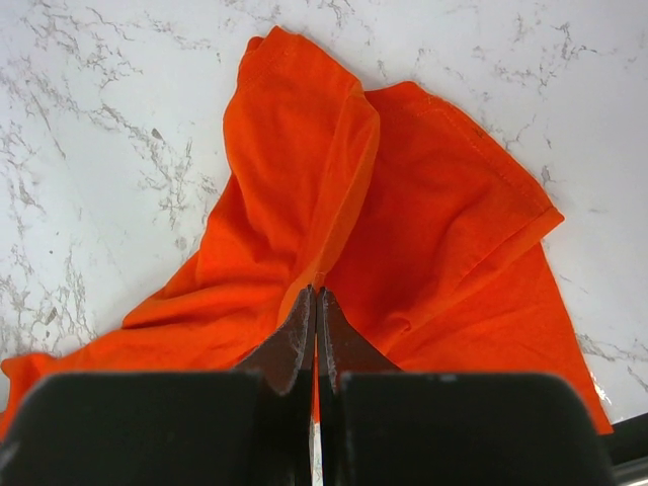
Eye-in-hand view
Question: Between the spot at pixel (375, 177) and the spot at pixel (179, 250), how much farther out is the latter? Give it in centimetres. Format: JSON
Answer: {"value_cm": 7.9}

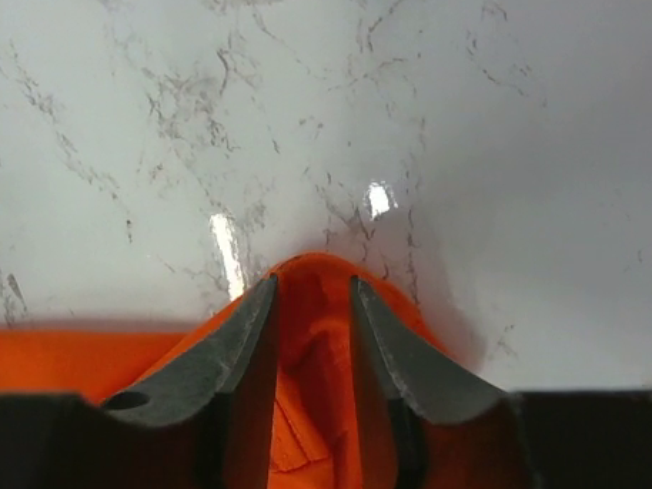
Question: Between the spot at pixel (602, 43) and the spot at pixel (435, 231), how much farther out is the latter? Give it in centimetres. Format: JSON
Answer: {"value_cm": 3.2}

